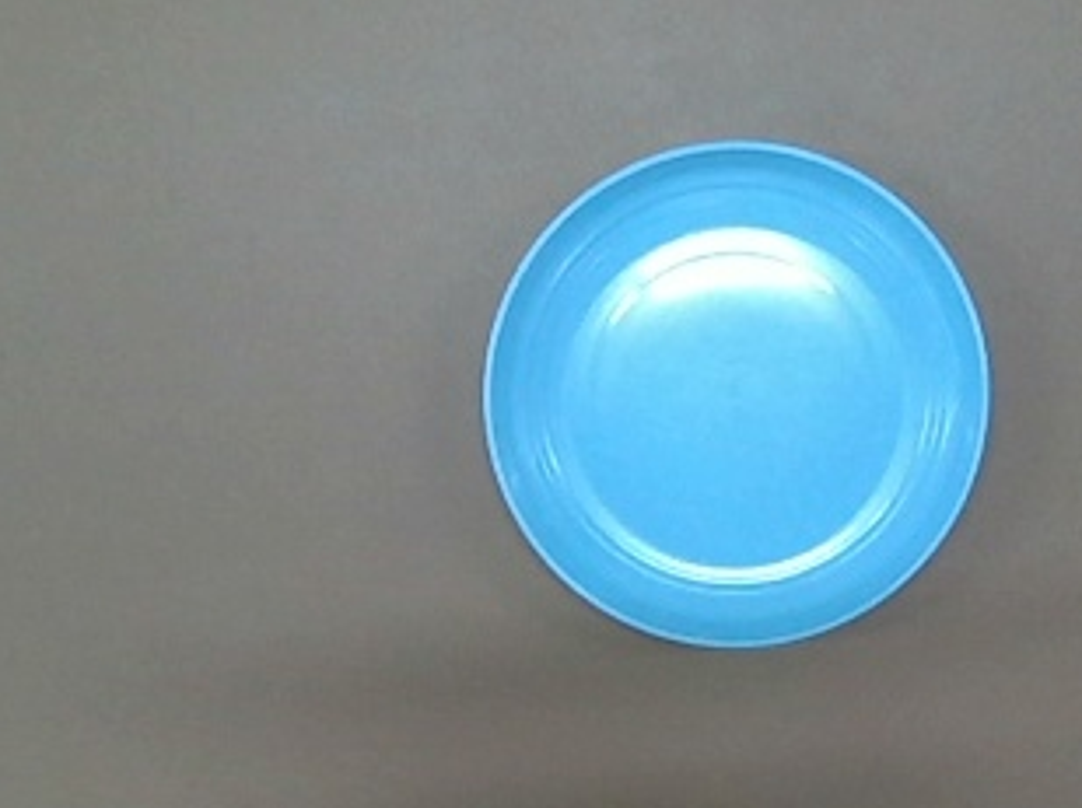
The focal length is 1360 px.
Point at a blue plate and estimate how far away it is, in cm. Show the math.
Location: (740, 393)
Opposite edges: (484, 395), (985, 395)
Apparent span = 985 − 484 = 501 px
Actual span ≈ 19.7 cm
Depth = focal length × actual span ÷ apparent span = 1360 × 19.7 ÷ 501 = 53.5 cm
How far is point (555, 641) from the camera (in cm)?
57.4
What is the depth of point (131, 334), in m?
0.552
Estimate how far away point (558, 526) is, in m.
0.549
